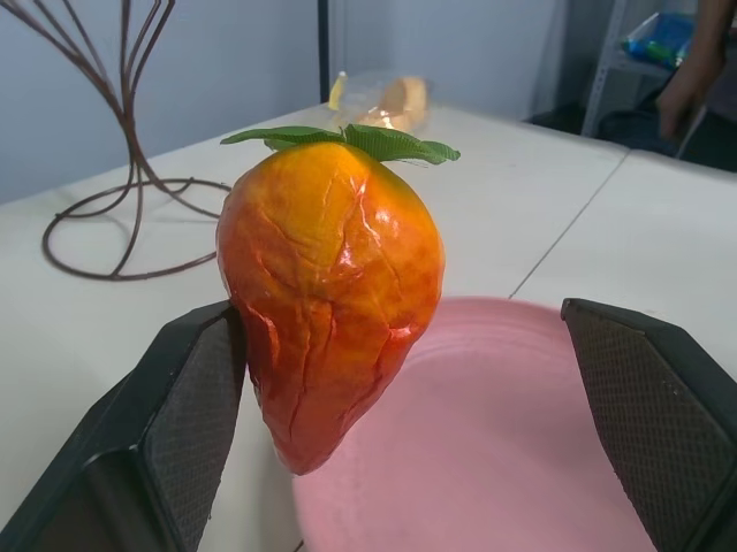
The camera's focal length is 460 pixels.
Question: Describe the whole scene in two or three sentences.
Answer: A shiny orange-red object shaped like a fruit, with green leaves on top, is seen between two dark gripper fingers above a white table. A round pink plate or tray and a brown wire item with loops are also on the table. In the background are a clear bag with something in it, a shelf and part of a person.

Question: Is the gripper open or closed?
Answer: It is open.

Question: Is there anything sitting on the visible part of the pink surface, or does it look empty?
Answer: The visible part of the pink surface looks empty.

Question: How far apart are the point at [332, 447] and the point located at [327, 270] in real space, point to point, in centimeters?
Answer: 4.2 cm

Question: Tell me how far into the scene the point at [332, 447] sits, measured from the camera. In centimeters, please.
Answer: 9.7 cm

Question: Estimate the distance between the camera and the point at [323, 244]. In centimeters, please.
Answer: 8.0 cm

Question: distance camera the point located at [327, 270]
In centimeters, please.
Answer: 8.0 cm

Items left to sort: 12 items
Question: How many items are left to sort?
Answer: 12 items

